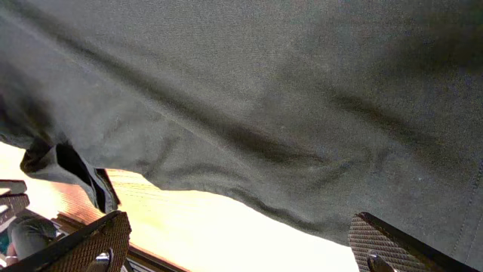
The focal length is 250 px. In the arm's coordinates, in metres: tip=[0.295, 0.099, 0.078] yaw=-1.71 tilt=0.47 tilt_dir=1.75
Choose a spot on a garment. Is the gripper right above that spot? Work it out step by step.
Garment: pixel (294, 106)
Spot straight below the gripper: (297, 123)
Offset right in the image ~ -0.004 m
Offset up in the image ~ 0.012 m
Image right, in the arm's axes = (cos(yaw), sin(yaw)) = (cos(-1.71), sin(-1.71)) = (-0.139, -0.990)
Image up, in the arm's axes = (-sin(yaw), cos(yaw)) = (0.990, -0.139)
Move = offset right * image right + offset up * image up = -0.004 * (-0.139, -0.990) + 0.012 * (0.990, -0.139) = (0.012, 0.002) m
Target = tip + move = (0.295, 0.099) + (0.012, 0.002) = (0.307, 0.101) m
Distance to move = sqrt(0.012**2 + 0.002**2) = 0.012 m
Lined up (within 0.02 m)? 0.012 < 0.02, so yes
